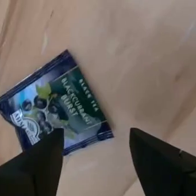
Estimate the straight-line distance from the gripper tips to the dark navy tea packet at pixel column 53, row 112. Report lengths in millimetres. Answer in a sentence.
Measured at the fingertips, my distance to the dark navy tea packet at pixel column 53, row 112 is 43 millimetres.
